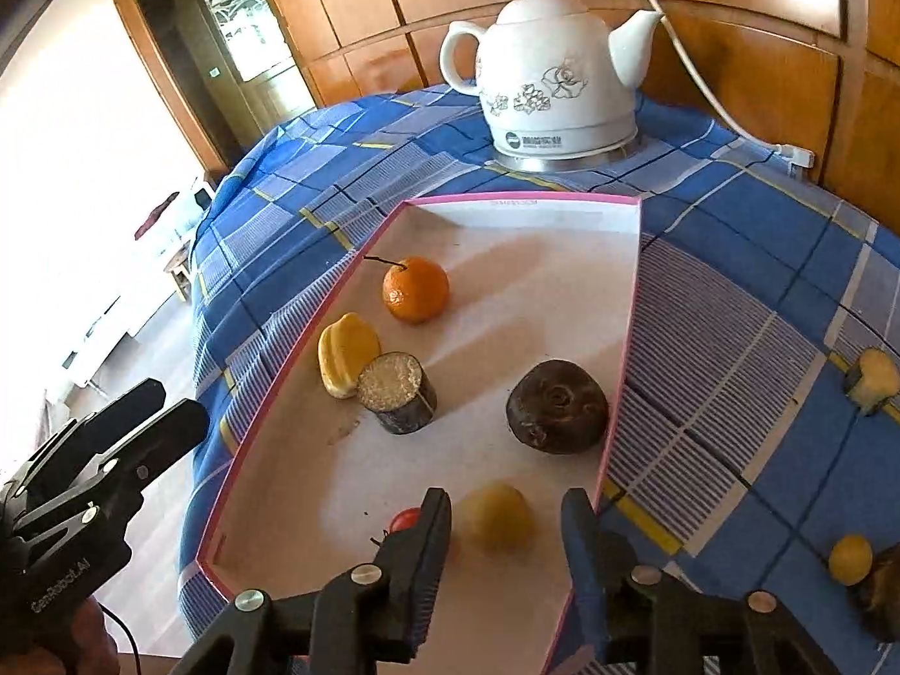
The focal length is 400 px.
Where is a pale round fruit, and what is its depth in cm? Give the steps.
Location: (497, 517)
Endpoints: (463, 526), (531, 510)
Apparent size = sqrt((531 - 463)^2 + (526 - 510)^2) = 70 px
True size: about 2.8 cm
Distance = focal length * true size / apparent size = 400 * 2.8 / 70 = 16.0 cm
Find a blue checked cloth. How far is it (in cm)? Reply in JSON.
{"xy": [745, 462], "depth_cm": 16.1}
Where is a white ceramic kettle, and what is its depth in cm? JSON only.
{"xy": [558, 80], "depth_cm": 24.2}
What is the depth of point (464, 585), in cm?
15.5
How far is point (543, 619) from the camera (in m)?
0.142
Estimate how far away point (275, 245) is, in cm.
35.1
